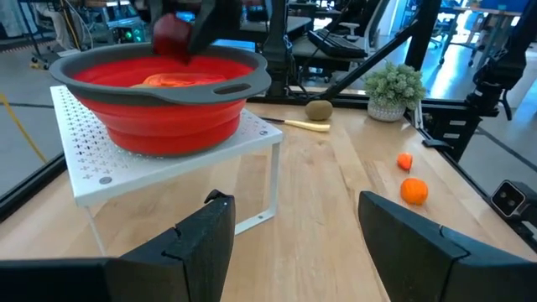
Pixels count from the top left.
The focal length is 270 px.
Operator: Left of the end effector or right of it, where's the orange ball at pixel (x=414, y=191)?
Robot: Right.
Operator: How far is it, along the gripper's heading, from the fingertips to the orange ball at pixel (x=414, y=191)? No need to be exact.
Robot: 29 cm.
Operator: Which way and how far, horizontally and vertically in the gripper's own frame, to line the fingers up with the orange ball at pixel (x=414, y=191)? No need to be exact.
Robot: Right by 22 cm, down by 15 cm.
